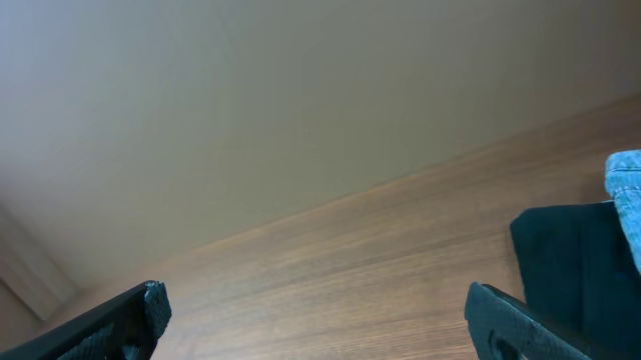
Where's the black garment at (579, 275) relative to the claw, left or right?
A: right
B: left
A
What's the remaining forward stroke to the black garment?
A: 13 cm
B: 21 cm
A
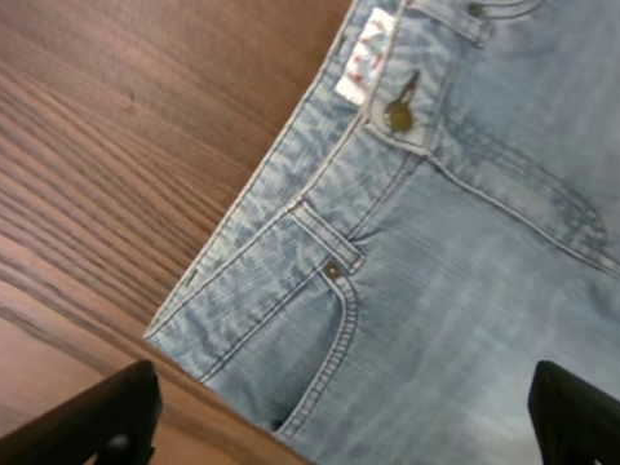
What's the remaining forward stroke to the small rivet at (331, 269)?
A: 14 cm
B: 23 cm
A
